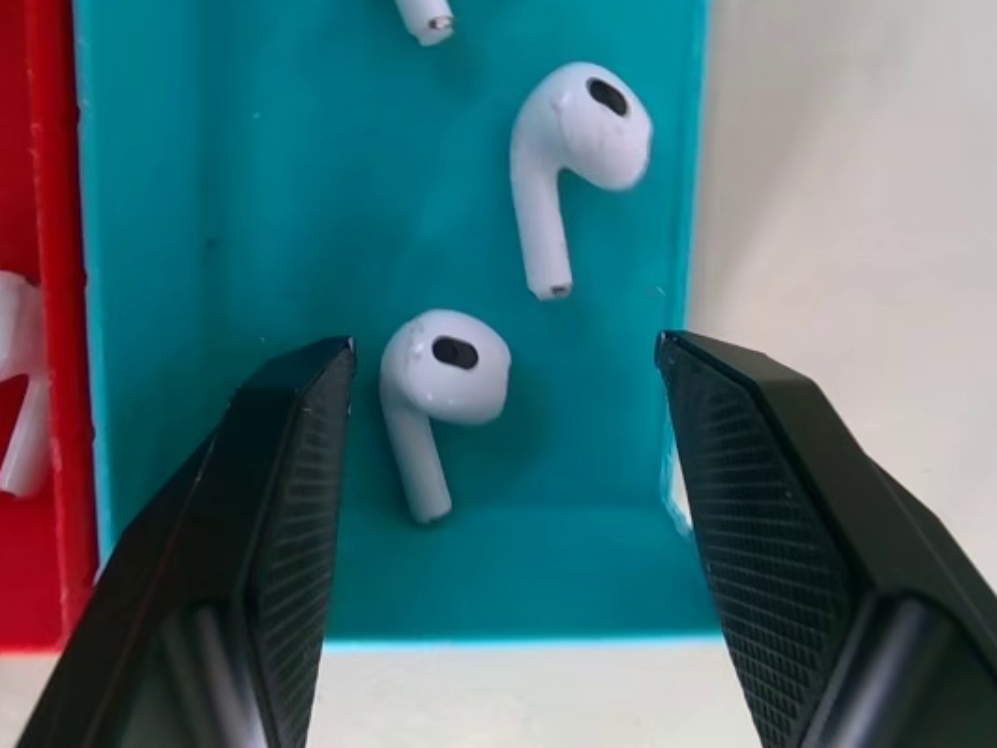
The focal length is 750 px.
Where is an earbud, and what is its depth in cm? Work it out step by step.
Position in the image: (446, 364)
Endpoints: (398, 467), (475, 318)
Span in the image = sqrt((475 - 398)**2 + (467 - 318)**2) = 168 px
True span ~ 2.7 cm
Distance = focal length * true span / span in the image = 750 * 2.7 / 168 = 12.1 cm
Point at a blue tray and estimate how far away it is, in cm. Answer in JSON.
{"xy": [297, 184], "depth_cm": 11.7}
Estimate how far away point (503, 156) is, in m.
0.12
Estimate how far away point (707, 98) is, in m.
0.13
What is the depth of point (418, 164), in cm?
11.9
